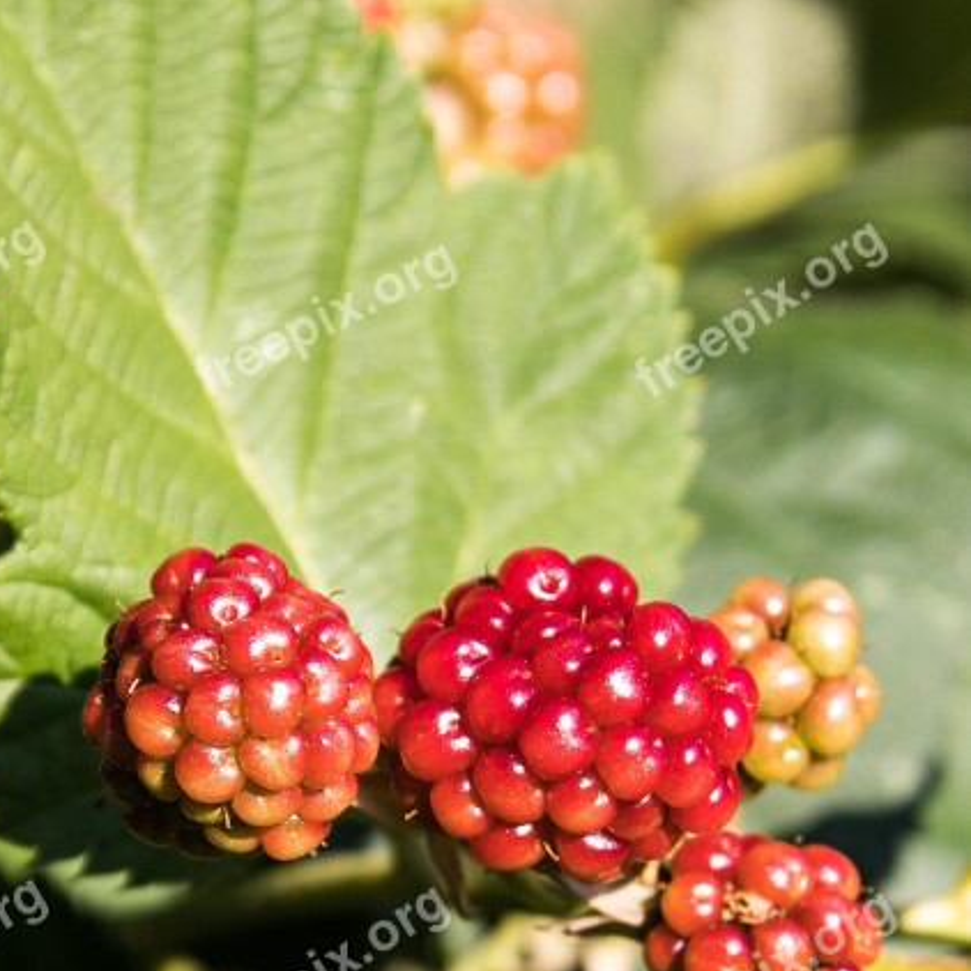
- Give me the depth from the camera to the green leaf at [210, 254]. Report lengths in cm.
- 17.1 centimeters
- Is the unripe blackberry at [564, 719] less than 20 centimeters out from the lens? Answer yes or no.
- Yes
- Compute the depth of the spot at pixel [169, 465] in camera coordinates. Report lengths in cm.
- 16.5 centimeters
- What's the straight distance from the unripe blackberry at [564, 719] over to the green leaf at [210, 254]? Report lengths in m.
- 0.044 meters
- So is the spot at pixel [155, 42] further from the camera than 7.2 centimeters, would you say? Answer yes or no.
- Yes
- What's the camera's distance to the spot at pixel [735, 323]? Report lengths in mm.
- 225 millimeters
